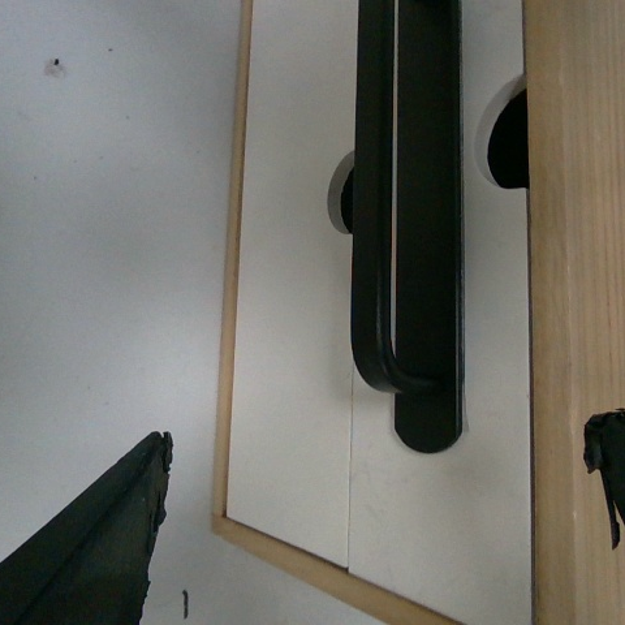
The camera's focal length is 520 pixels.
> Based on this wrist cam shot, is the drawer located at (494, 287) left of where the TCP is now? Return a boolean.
false
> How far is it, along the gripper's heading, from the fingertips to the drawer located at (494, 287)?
8 cm
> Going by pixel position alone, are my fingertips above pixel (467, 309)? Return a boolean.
false
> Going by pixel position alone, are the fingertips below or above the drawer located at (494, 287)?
below
